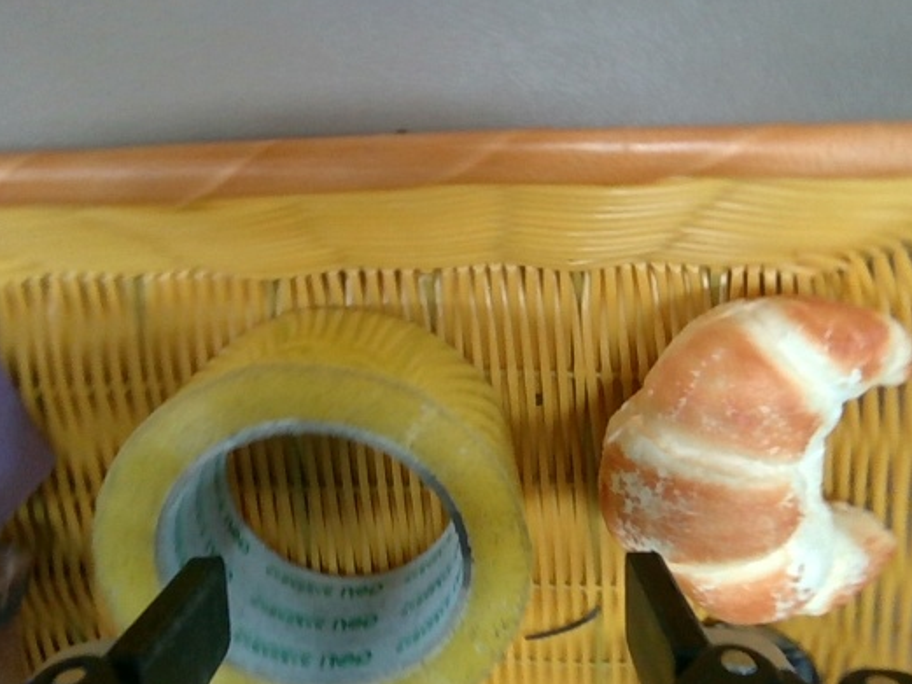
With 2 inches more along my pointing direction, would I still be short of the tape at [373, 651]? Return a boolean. False
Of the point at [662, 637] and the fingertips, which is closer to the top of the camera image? The fingertips are closer to the top edge than the point at [662, 637].
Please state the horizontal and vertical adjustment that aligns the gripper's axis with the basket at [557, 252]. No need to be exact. The gripper should go 1 inch right and 3 inches up.
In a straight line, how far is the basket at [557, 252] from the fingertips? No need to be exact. 3 inches from the fingertips.
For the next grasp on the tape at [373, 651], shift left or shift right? Hmm, left.
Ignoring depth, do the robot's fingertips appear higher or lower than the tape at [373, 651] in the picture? The robot's fingertips are higher in the picture.
